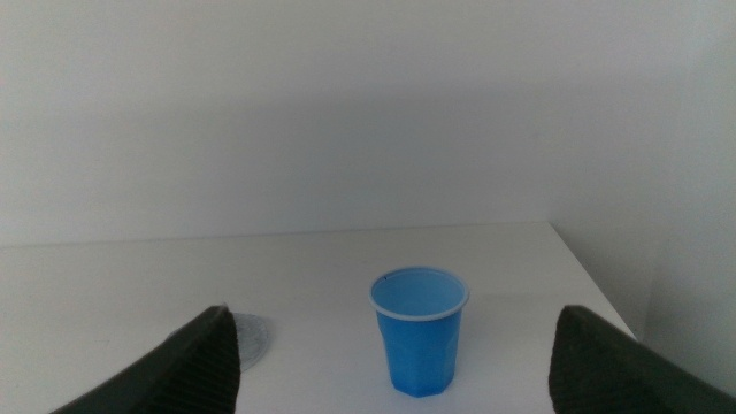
Ignoring sideways offset, the cup is ahead of the fingertips along the approach axis by 20.3 centimetres.
For alignment with the cup, the direction of travel is right.
